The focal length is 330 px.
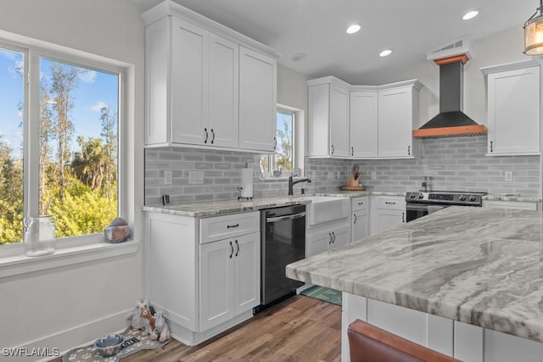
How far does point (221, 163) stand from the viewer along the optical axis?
3.24m

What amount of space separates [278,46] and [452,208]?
7.97ft

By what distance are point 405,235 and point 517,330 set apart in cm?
73

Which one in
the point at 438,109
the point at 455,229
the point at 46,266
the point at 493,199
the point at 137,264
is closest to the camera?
the point at 455,229

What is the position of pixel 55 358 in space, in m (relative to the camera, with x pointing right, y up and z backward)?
(-1.37, -1.13, -2.12)

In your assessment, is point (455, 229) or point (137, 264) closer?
point (455, 229)

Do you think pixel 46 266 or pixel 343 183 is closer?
pixel 46 266

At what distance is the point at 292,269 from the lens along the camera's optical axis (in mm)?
812

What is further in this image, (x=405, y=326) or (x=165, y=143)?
(x=165, y=143)

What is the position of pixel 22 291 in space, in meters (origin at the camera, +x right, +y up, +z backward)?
(-1.52, -0.67, -2.03)

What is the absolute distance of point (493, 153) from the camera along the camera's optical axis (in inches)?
152

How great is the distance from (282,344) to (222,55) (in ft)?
7.55

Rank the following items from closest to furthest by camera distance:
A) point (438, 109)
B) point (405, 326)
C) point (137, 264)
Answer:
point (405, 326) < point (137, 264) < point (438, 109)

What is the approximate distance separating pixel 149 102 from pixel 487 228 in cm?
236

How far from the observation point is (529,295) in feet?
2.06

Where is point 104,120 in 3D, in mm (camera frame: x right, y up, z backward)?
(-1282, 463, -2557)

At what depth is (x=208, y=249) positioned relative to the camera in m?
2.33

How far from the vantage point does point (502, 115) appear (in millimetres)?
3795

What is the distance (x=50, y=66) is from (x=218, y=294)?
1975mm

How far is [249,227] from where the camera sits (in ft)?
8.70

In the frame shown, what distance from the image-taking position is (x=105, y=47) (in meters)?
2.41

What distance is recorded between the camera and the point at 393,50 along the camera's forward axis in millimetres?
4188

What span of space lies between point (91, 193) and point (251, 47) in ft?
6.14
